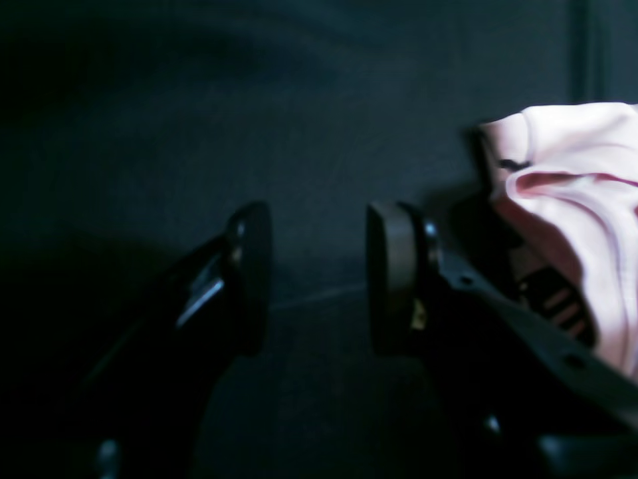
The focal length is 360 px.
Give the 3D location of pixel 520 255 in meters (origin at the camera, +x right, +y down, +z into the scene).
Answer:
(0.111, 0.009, 0.196)

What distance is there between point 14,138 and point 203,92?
0.221 ft

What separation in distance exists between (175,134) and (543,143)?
189 millimetres

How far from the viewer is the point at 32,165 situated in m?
0.126

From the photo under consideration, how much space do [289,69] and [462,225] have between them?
12.3 cm

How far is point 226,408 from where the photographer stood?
0.470 feet

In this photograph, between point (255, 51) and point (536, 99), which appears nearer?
point (255, 51)

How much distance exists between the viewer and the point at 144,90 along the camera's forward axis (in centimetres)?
14.2

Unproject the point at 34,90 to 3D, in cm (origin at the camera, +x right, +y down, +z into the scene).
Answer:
(-10.0, -5.2, 12.8)

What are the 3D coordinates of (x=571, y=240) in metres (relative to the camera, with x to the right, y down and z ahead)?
(0.116, 0.001, 0.163)

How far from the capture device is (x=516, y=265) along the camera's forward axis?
0.655 feet

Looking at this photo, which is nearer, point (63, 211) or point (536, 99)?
point (63, 211)

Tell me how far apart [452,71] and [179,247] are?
183mm

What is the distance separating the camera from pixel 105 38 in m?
0.138

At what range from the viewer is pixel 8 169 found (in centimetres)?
12.4

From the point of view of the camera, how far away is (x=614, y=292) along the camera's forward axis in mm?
158

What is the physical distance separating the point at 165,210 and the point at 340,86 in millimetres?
103

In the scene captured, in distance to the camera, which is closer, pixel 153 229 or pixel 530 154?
pixel 153 229

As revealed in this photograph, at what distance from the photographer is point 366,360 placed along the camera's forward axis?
0.553 ft

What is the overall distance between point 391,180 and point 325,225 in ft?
0.150

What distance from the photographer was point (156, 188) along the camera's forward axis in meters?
0.141
